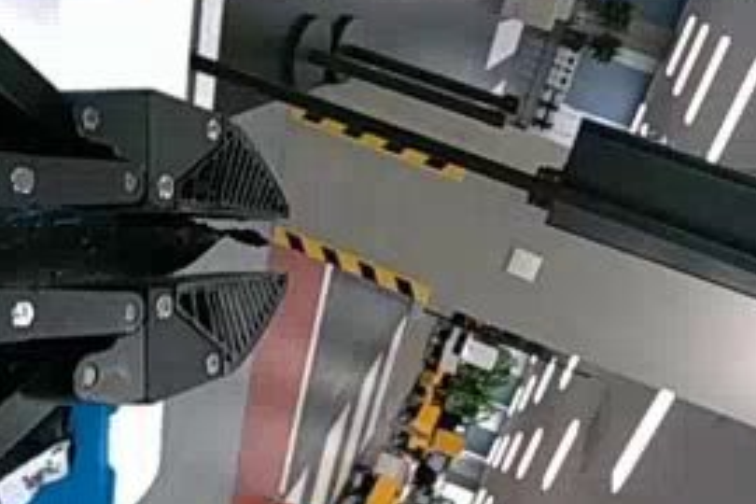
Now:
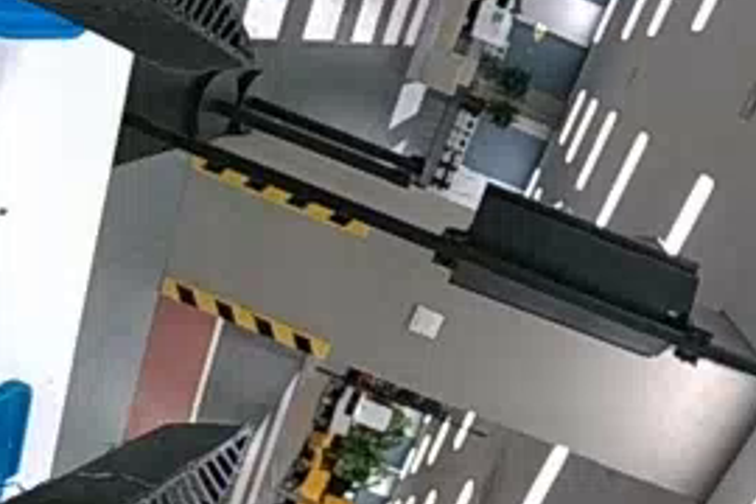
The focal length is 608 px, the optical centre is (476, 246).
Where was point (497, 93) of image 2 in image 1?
[598, 26]
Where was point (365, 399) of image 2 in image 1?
[472, 339]
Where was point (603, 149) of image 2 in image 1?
[714, 79]
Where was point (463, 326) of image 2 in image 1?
[562, 268]
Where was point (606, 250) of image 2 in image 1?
[716, 186]
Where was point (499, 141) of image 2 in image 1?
[602, 77]
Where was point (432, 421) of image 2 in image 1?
[538, 362]
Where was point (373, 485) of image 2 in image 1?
[482, 421]
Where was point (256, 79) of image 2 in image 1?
[349, 25]
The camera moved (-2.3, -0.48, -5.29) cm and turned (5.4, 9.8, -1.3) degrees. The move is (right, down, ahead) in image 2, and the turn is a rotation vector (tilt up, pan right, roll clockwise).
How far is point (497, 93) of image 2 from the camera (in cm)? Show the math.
In image 1: (598, 26)
Lens distortion: small
Without the rotation = (598, 26) rotated by (-5.4, -9.8, 1.3) degrees = (494, 94)
Parallax in x = 494 - 497 = -3 px, too small to triangulate
Estimated depth ≈ 1282.0 cm
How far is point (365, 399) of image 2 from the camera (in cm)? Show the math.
In image 1: (472, 339)
Lens distortion: small
Without the rotation = (472, 339) rotated by (-5.4, -9.8, 1.3) degrees = (363, 400)
Parallax in x = 363 - 365 = -2 px, too small to triangulate
Estimated depth ≈ 949.7 cm
